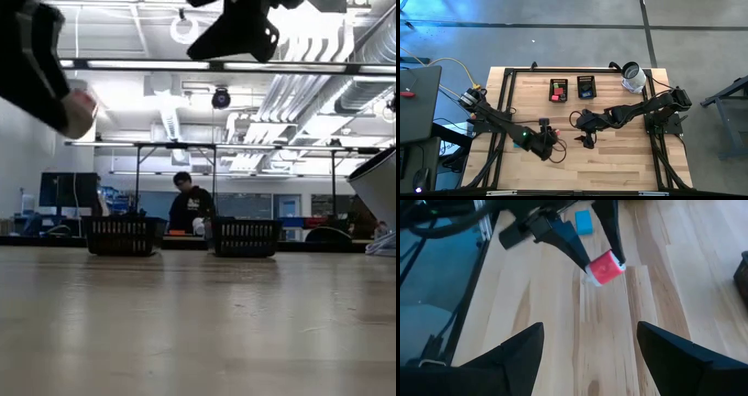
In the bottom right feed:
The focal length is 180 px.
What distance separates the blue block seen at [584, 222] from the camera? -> 40.7 cm.
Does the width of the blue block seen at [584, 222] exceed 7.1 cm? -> Nope.
